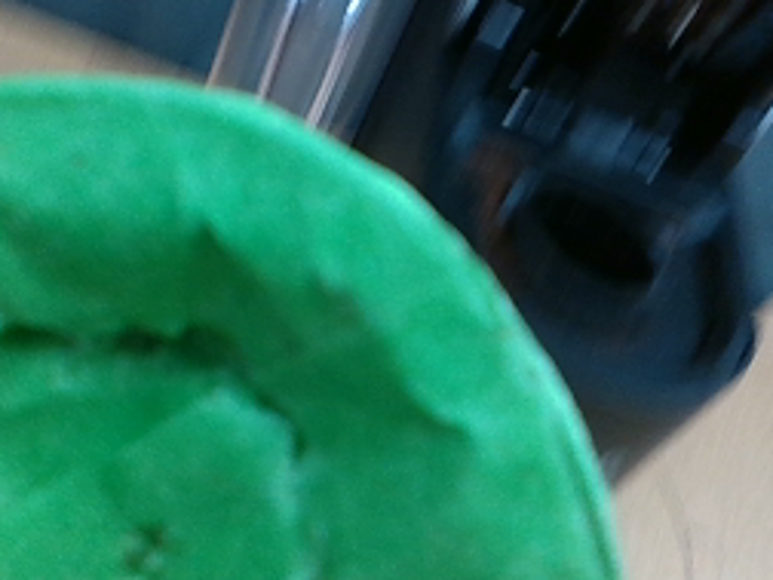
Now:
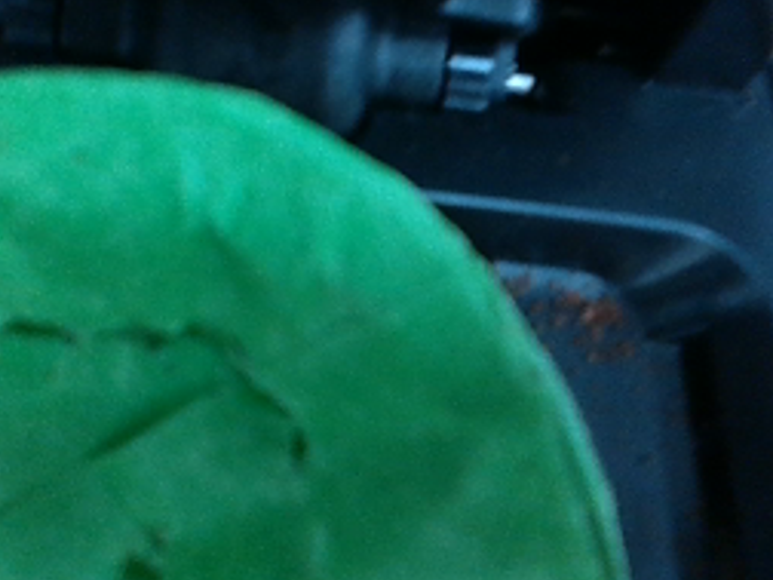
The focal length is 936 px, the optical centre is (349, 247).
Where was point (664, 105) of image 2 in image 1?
[696, 181]
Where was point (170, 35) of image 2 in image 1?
[575, 129]
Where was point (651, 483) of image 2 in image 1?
[690, 272]
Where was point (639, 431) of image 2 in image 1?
[687, 261]
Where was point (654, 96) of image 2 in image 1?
[694, 178]
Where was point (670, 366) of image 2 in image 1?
[695, 249]
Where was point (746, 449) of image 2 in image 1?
[717, 264]
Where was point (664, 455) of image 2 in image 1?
[694, 268]
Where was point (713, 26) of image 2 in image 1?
[712, 159]
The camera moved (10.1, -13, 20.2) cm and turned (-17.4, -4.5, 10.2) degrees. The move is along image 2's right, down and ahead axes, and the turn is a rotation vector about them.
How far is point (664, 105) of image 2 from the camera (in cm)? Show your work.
Same point in image 1: (696, 181)
Lens distortion: small
Without the rotation = (696, 181) rotated by (17.4, 4.5, -10.2) degrees = (769, -204)
Disparity in y = -204 - 105 = -309 px
Pixels from centre = -204 - 247 = -451 px
Depth = (focal length * move down - pixels from centre * move ahead) / disparity = (936 * (-13) - (-451) * 20.2) / (-309) = (-12168 - (-9110.2)) / (-309) = -3057.8 / (-309) = 9.9 cm
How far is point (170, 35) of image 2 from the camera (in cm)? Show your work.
Same point in image 1: (575, 129)
Lens distortion: small
Without the rotation = (575, 129) rotated by (17.4, 4.5, -10.2) degrees = (626, -239)
Disparity in x = 626 - 170 = 456 px
Pixels from centre = 626 - 349 = 277 px
Depth = (focal length * move right - pixels from centre * move ahead) / disparity = (936 * 10.1 - 277 * 20.2) / 456 = (9453.6 - 5595.4) / 456 = 3858.2 / 456 = 8.5 cm
